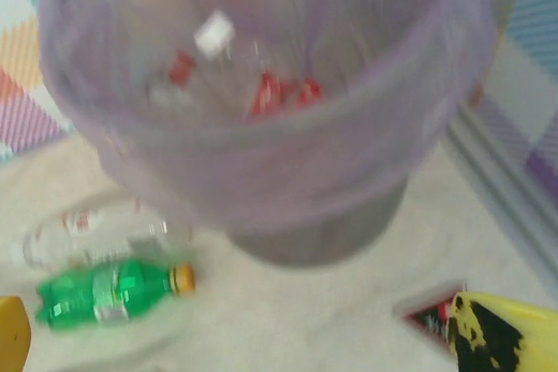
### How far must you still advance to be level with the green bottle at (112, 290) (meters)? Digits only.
0.239

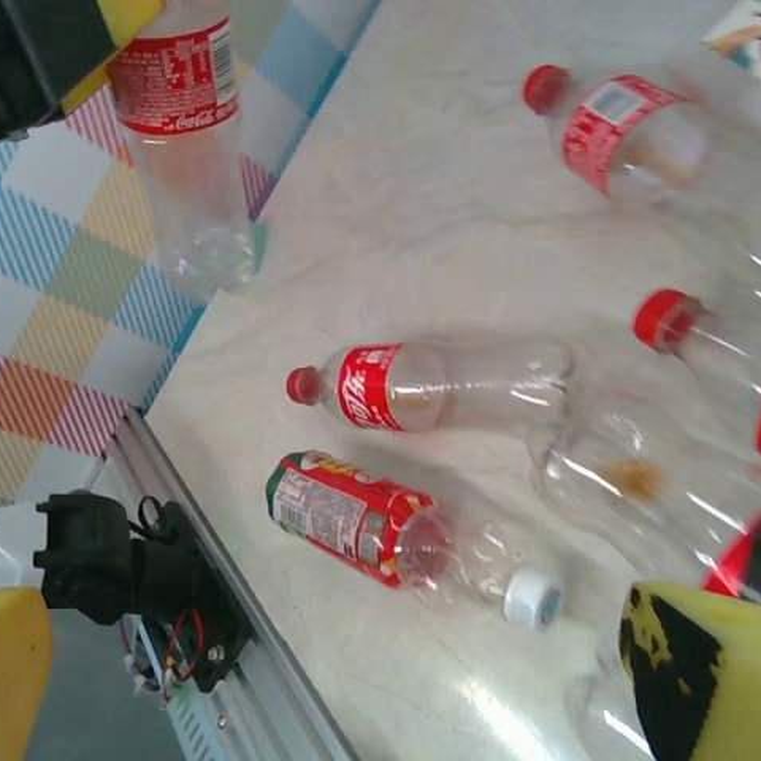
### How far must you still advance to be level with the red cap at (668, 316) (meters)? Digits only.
0.215

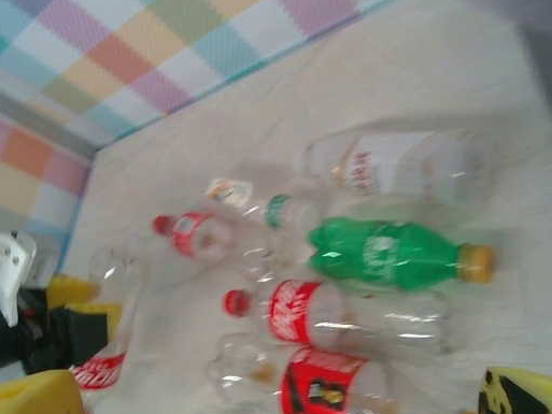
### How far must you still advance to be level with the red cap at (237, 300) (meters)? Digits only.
0.314

